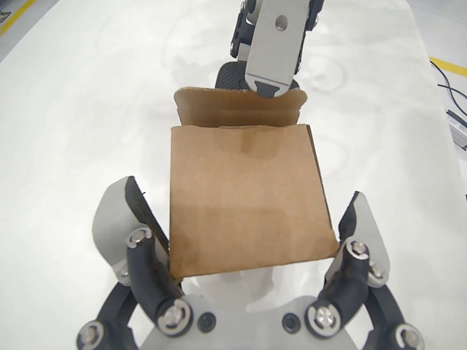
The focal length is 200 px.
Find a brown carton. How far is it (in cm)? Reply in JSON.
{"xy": [247, 198], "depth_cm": 10.1}
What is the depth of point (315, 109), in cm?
23.3
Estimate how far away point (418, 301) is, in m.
0.17
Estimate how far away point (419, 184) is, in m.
0.21
